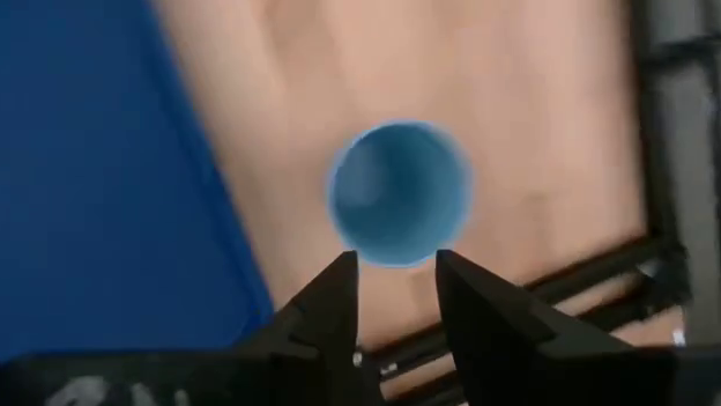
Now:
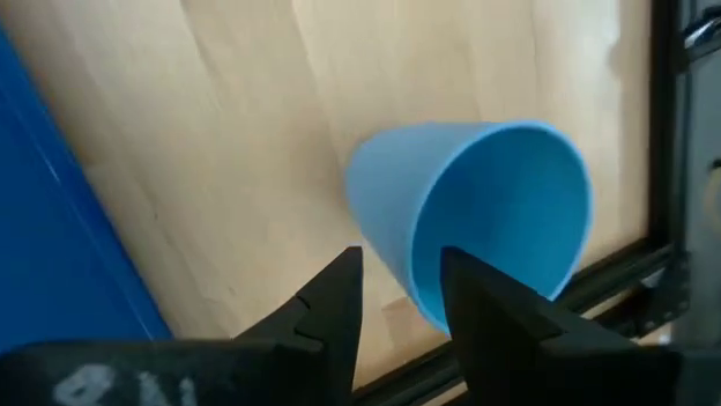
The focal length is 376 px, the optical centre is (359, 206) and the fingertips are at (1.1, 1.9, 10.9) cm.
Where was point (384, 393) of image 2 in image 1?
[406, 347]
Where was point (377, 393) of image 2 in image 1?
[400, 347]
